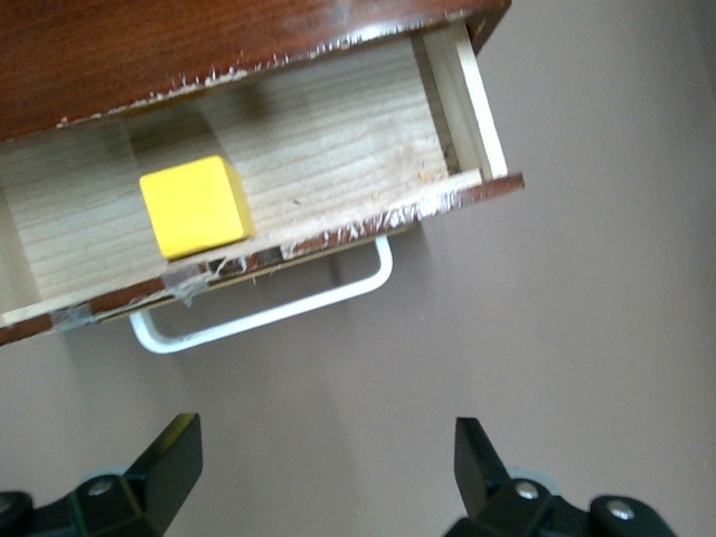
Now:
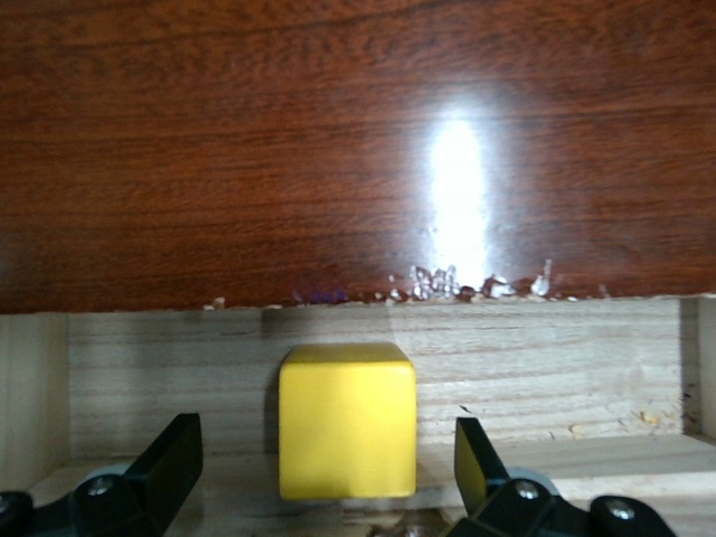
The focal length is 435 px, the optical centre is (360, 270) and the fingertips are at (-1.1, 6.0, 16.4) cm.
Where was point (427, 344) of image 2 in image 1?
[259, 165]
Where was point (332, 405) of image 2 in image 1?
[176, 192]
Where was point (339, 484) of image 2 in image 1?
[196, 238]
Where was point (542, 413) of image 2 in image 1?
[349, 192]
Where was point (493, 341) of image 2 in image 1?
[303, 152]
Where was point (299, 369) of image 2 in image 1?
[149, 176]
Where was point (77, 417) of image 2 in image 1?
[34, 259]
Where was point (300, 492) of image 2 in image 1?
[173, 249]
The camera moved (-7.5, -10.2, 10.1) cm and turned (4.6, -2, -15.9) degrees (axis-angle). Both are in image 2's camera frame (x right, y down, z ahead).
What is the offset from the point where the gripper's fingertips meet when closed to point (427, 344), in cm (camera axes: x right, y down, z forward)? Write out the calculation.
Same point in image 1: (259, 165)
Lens distortion: small
Corrected for the turn = (259, 165) rotated by (-4.6, 2, 15.9) degrees = (303, 181)
Parallax in y = 181 − 344 = -163 px
Pixels from centre = 181 − 270 = -89 px
Depth = (focal length × move down − pixels from centre × move ahead) ÷ parallax = (435 × (-10.2) − (-89) × 10.1) ÷ (-163) = (-4437 − (-898.9)) ÷ (-163) = -3538.1 ÷ (-163) = 21.7 cm
Right of the camera = (x − centre x) × depth ÷ focal length = (427 − 360) × 21.7 ÷ 435 = 3.3 cm
Down from the camera = (y − centre y) × depth ÷ focal length = (344 − 270) × 21.7 ÷ 435 = 3.7 cm
Offset = (right, down, depth) − fingertips = (3.3, 3.7, 21.7) − (-1.1, 6.0, 16.4) = (4.4, -2.3, 5.3) cm
Would the fingertips close on that exact spot? no
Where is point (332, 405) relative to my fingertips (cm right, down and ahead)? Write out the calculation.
Same point in image 1: (176, 192)
Lens distortion: small
Corrected for the turn = (176, 192) rotated by (-4.6, 2, 15.9) degrees = (219, 184)
Parallax in y = 184 − 405 = -221 px
Pixels from centre = 184 − 270 = -86 px
Depth = (focal length × move down − pixels from centre × move ahead) ÷ parallax = (435 × (-10.2) − (-86) × 10.1) ÷ (-221) = (-4437 − (-868.6)) ÷ (-221) = -3568.4 ÷ (-221) = 16.1 cm
Right of the camera = (x − centre x) × depth ÷ focal length = (332 − 360) × 16.1 ÷ 435 = -1.0 cm
Down from the camera = (y − centre y) × depth ÷ focal length = (405 − 270) × 16.1 ÷ 435 = 5.0 cm
Offset = (right, down, depth) − fingertips = (-1.0, 5.0, 16.1) − (-1.1, 6.0, 16.4) = (0.1, -1.0, -0.3) cm
Would the fingertips close on that exact spot? yes
